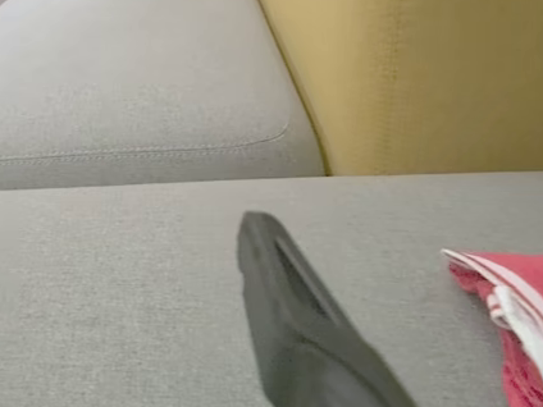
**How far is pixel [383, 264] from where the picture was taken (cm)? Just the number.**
39.2

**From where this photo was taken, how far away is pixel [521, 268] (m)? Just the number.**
0.342

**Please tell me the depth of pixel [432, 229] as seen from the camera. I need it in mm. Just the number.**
432

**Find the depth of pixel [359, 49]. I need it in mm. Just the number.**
623

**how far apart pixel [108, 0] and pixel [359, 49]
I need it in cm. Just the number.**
63.1

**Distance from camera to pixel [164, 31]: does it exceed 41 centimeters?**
yes

